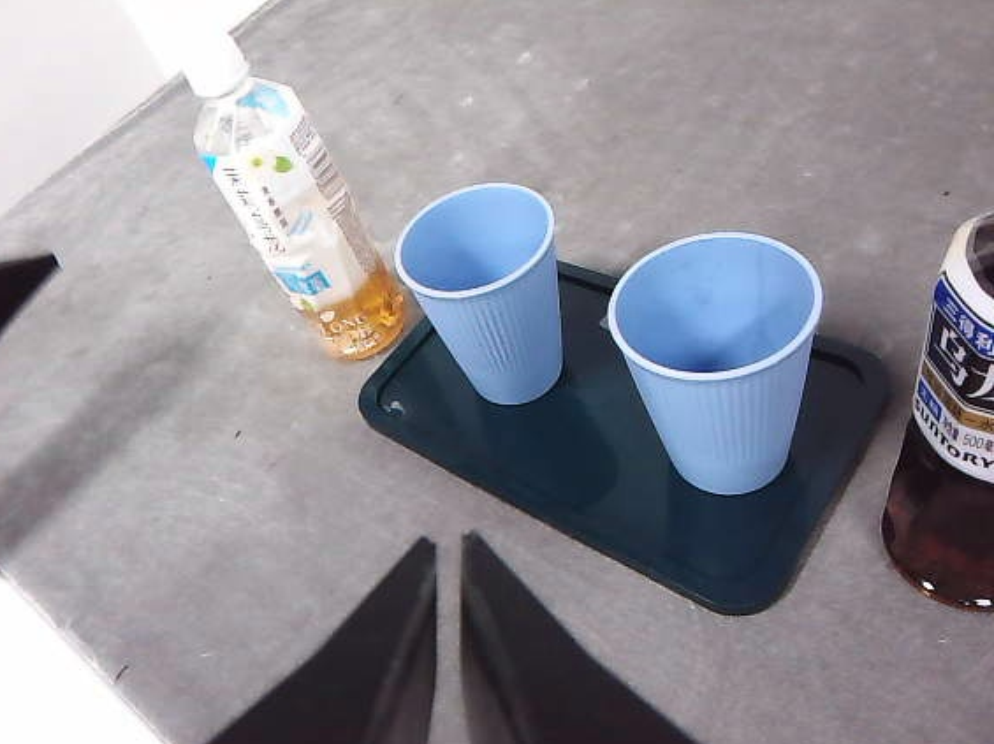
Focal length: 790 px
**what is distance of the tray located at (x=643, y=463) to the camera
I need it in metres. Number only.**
0.410

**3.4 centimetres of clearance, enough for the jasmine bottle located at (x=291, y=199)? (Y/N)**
N

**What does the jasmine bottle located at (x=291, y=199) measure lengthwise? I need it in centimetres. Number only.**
20.6

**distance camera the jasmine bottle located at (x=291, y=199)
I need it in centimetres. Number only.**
44.1

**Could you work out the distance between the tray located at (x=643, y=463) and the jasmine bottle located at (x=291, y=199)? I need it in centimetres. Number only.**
23.8

